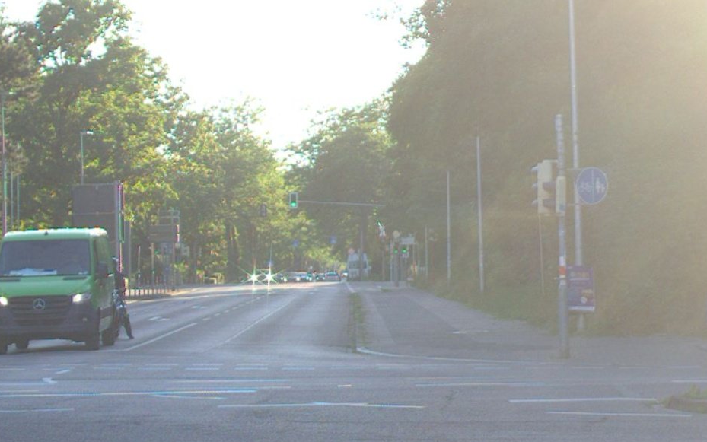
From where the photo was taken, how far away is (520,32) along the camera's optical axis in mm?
52731

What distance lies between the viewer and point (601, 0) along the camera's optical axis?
2169 inches

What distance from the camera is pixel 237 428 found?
76.3 feet

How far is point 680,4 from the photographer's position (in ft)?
149

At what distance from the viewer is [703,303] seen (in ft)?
155

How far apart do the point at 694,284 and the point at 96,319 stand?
1104 cm

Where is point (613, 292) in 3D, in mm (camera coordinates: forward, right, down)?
(49961, 5000, 1368)

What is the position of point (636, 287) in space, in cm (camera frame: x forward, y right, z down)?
(5021, 547, 126)

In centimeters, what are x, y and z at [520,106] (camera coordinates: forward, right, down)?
(5724, 366, -251)

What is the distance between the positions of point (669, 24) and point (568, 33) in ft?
9.53

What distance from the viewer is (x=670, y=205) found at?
49.0m

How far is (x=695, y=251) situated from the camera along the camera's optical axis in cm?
4805

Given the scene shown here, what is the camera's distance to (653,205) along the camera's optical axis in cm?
4891

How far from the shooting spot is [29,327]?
48228mm

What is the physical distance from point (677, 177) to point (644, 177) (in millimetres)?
969

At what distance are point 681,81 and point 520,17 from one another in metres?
4.68
